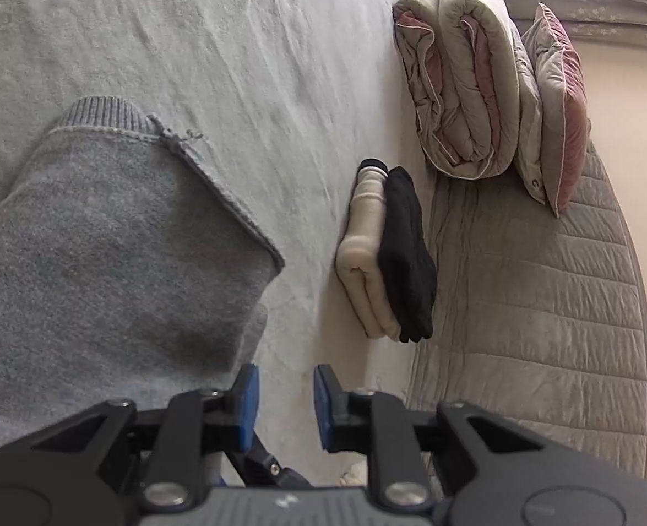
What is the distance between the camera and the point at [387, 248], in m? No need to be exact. About 0.44 meters.
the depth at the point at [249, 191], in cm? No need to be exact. About 30 centimeters.
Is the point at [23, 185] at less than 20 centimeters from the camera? Yes.
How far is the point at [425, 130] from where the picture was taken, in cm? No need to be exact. About 97 centimeters.
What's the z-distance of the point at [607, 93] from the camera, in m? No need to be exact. About 1.52 meters.
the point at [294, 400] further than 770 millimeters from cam No.
